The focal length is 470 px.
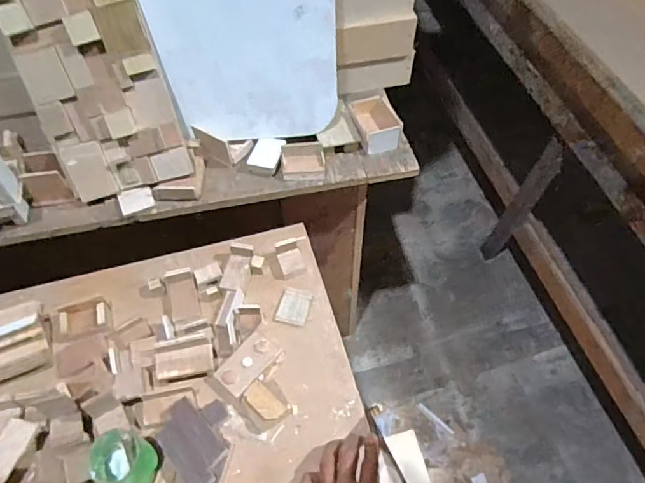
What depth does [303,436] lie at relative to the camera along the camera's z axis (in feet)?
1.886

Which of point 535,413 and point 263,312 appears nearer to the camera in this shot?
point 263,312

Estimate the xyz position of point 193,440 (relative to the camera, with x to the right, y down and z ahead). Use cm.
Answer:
(-15.1, 23.2, 54.5)

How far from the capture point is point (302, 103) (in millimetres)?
768

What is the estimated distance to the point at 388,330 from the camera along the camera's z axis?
1.480 meters

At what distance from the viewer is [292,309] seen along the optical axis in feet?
2.188

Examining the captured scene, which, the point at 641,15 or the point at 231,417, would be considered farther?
the point at 641,15

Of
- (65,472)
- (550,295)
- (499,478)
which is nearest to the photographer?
(65,472)

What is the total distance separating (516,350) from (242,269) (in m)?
1.069

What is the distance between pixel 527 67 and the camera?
1.254 m

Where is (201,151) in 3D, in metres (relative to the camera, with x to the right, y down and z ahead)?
(-0.201, -0.150, 0.781)

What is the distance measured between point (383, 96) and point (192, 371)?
632mm

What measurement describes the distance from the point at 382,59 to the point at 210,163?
363 millimetres

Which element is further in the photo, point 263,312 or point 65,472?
point 263,312

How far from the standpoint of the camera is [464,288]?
5.080 ft

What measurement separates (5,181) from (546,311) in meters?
1.473

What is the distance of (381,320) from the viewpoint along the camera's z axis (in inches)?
59.08

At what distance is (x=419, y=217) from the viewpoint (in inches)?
69.27

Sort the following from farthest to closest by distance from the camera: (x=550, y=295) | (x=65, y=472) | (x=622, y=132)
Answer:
(x=550, y=295) → (x=622, y=132) → (x=65, y=472)

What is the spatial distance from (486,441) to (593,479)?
27.0cm

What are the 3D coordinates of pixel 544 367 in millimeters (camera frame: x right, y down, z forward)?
(662, 375, 1401)

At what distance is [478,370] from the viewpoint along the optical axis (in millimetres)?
1376

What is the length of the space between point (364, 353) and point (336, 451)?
0.913 metres
